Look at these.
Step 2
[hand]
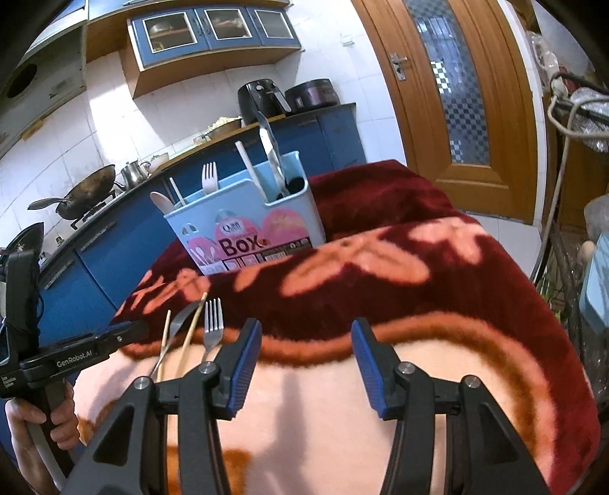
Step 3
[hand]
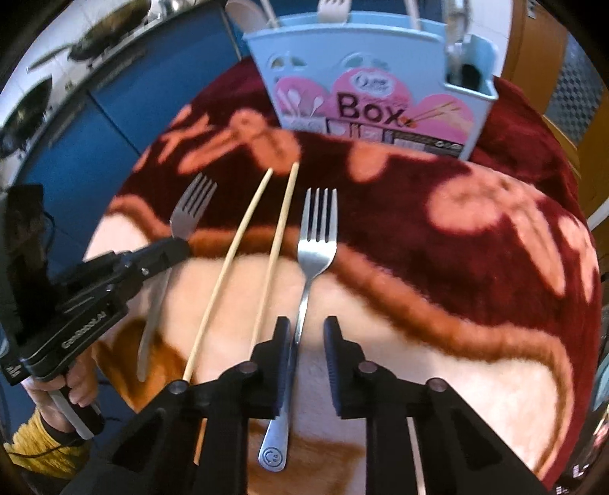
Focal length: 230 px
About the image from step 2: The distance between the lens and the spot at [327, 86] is 112.6 cm.
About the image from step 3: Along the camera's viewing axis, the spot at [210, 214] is 17.2 cm out.
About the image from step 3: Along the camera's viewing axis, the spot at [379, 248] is 13.6 cm out.
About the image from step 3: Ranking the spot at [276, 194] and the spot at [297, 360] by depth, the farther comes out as the spot at [276, 194].
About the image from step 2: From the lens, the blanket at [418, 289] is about 16.8 cm away.
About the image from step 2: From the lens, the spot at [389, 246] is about 22.2 cm away.
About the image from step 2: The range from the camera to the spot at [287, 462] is 9.6 cm.
